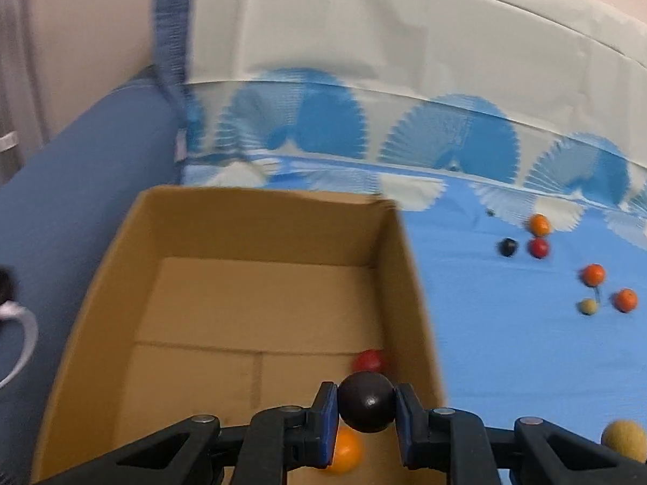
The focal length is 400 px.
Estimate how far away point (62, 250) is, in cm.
29.4
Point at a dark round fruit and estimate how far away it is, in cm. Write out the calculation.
Location: (365, 396)
Edges: (366, 371), (366, 432)
Apparent size = 432 - 371 = 61 px
Actual size ≈ 2.2 cm
Distance = focal length * actual size / apparent size = 400 * 2.2 / 61 = 14.4 cm
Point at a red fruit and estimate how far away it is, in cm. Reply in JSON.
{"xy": [539, 248], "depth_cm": 59.3}
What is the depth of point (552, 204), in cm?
70.3
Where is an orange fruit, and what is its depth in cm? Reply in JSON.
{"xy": [347, 444], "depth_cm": 30.1}
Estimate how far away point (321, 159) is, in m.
0.670
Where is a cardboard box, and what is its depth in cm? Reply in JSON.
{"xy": [225, 301], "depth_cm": 42.1}
